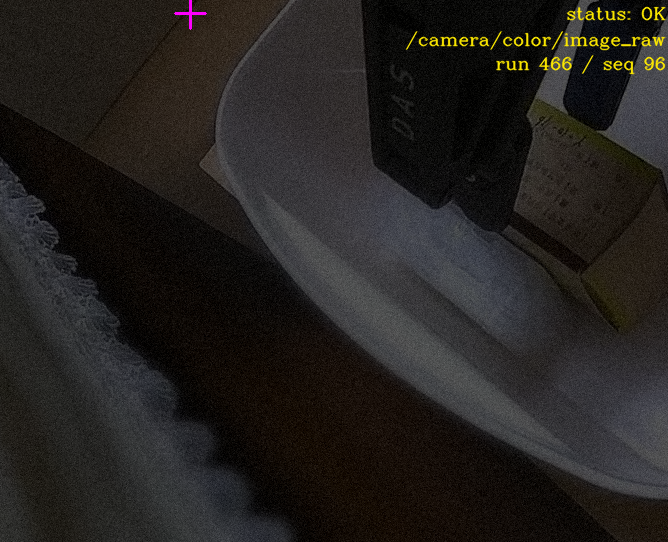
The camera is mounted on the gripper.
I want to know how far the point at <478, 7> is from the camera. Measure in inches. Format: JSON {"estimate_in": 4.1}
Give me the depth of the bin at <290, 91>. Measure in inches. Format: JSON {"estimate_in": 11.0}
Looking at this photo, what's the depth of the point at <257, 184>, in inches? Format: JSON {"estimate_in": 9.9}
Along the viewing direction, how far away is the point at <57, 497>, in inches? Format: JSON {"estimate_in": 12.6}
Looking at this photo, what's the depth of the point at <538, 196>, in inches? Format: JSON {"estimate_in": 8.8}
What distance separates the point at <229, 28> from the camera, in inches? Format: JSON {"estimate_in": 16.3}
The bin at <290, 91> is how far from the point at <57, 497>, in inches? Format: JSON {"estimate_in": 8.6}
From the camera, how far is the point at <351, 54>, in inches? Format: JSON {"estimate_in": 11.4}
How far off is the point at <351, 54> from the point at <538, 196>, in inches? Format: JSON {"estimate_in": 4.4}
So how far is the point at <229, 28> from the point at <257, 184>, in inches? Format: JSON {"estimate_in": 8.0}
